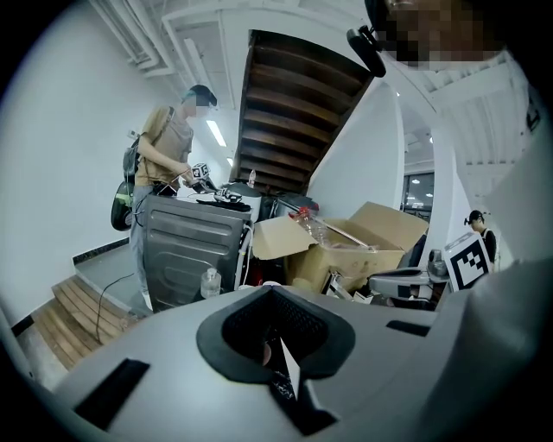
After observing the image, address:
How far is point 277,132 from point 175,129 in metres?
1.373

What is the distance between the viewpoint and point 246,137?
164.1 cm

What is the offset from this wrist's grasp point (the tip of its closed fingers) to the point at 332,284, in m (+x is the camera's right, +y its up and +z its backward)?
(0.217, -0.198, -0.347)

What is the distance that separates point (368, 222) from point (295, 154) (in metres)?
1.586

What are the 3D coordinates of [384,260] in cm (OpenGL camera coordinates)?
(53.8, -19.5, -51.1)

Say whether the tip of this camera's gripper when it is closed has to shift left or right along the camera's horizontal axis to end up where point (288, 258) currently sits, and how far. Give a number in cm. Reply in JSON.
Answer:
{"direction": "right", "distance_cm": 7.8}

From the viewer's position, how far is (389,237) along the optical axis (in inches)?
26.12

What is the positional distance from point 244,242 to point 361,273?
564mm

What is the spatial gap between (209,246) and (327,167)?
6.676 ft

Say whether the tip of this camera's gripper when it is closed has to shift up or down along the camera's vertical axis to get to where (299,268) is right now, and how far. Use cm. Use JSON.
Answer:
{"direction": "down", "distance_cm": 18.5}

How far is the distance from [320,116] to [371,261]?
5.497ft

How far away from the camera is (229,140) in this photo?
3141 mm

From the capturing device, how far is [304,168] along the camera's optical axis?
2.067m

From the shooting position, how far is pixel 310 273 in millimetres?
527

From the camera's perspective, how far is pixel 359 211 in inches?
40.82

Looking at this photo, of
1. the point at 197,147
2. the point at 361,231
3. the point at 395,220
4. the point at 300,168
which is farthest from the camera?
the point at 197,147

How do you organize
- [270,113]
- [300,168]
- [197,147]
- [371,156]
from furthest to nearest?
[197,147] → [300,168] → [270,113] → [371,156]

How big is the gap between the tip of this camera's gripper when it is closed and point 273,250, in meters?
0.379

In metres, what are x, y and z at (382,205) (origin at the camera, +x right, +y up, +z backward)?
(0.878, 0.127, -0.884)

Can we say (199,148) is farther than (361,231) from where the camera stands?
Yes

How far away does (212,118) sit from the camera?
6.599ft

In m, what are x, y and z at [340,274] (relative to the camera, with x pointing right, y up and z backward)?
(0.262, -0.213, -0.463)

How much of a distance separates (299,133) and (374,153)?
1.002 meters

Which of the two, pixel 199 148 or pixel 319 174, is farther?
pixel 199 148

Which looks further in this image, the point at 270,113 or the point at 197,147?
the point at 197,147

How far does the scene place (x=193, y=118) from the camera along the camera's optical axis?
209.6cm

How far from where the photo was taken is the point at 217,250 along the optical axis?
55.5 cm
